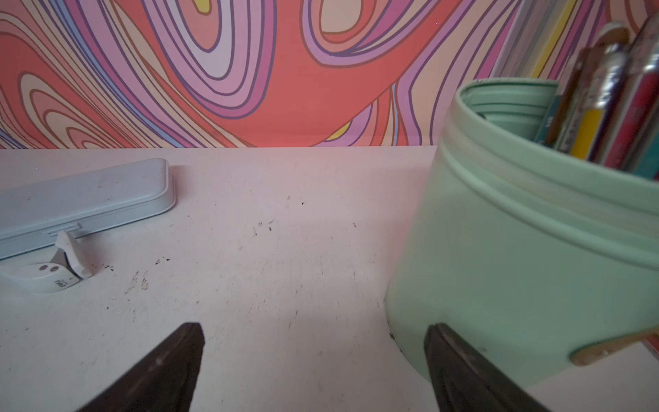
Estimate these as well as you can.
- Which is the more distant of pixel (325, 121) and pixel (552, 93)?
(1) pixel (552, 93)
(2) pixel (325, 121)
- (2)
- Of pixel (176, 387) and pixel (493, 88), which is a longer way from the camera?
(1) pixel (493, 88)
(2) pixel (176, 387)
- (1)
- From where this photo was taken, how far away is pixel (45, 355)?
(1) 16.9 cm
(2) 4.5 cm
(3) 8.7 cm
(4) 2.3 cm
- (1)
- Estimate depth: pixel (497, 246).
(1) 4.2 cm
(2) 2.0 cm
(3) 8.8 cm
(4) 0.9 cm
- (3)
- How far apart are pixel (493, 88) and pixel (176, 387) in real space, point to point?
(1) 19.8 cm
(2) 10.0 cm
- (1)
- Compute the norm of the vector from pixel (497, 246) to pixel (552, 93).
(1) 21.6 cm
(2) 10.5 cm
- (2)
